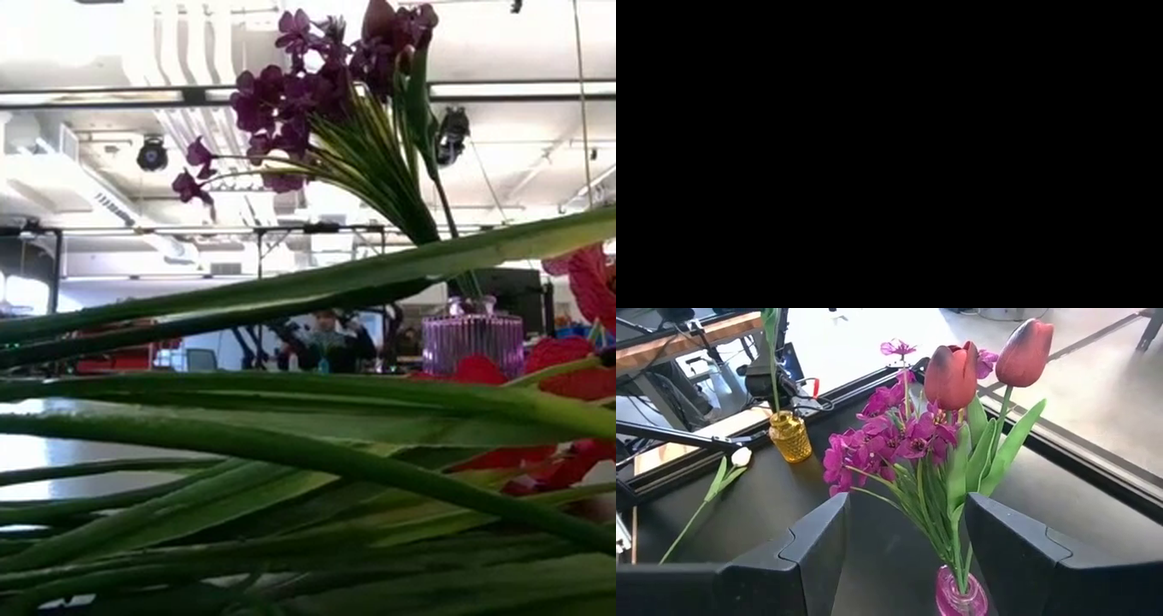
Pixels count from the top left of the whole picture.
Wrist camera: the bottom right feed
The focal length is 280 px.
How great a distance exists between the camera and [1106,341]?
7.981 ft

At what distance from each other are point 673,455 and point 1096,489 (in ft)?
2.92

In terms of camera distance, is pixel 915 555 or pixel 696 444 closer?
pixel 915 555

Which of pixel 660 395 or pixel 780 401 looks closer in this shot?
pixel 780 401

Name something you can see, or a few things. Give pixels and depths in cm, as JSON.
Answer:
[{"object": "purple vase", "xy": [960, 598], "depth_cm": 30.0}]

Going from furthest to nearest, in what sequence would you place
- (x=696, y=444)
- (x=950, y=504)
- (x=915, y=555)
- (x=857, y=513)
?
(x=696, y=444) > (x=857, y=513) > (x=915, y=555) > (x=950, y=504)

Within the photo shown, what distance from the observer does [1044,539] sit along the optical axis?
0.07m

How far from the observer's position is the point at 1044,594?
6.2 centimetres

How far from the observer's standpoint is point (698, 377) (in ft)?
8.10

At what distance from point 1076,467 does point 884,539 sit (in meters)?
0.36

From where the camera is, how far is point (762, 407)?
76.5 cm

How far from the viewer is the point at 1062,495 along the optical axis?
18.31 inches

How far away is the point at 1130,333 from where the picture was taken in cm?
245.6

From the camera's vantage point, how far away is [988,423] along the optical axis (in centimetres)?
21.8

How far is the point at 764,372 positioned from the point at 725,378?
2.21 meters

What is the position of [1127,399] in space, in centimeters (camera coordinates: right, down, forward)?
(162.3, -40.9, 186.5)

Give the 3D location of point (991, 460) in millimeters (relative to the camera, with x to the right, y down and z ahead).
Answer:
(84, 1, 227)

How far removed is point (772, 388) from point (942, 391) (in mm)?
510
